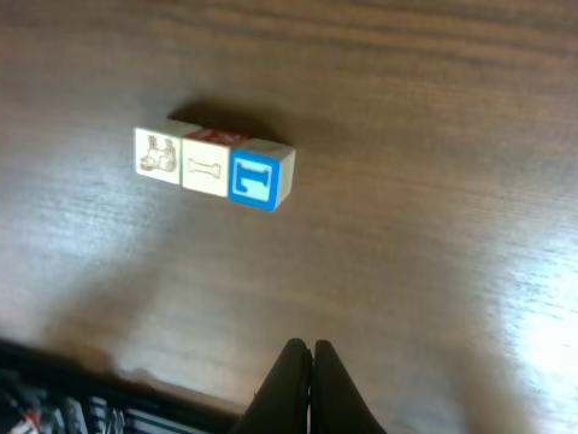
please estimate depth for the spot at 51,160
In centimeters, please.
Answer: Roughly 30.2 cm.
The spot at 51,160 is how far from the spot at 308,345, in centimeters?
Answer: Approximately 24.0 cm.
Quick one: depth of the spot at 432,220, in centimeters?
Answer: The depth is 22.9 cm.
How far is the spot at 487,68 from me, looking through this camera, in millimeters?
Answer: Roughly 189 mm.
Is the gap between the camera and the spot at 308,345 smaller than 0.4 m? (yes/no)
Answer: yes
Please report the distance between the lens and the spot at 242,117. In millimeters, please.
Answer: About 240 mm.
